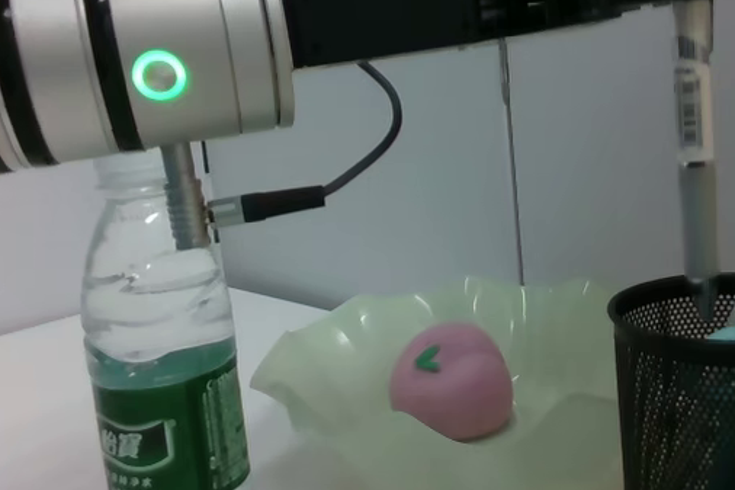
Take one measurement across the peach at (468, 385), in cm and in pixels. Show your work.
True size ≈ 6.5 cm
Edge pixels: (403, 351), (513, 408)
Apparent size = √((513 - 403)² + (408 - 351)²) = 124 px
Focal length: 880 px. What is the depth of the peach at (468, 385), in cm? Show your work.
Depth = focal length · true size / apparent size = 880 · 6.5 / 124 = 46.1 cm
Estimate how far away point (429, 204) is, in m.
0.624
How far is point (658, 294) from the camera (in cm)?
34.6
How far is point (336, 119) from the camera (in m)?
0.687
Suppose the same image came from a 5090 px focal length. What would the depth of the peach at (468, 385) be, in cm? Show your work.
Depth = focal length · true size / apparent size = 5090 · 6.5 / 124 = 266.8 cm
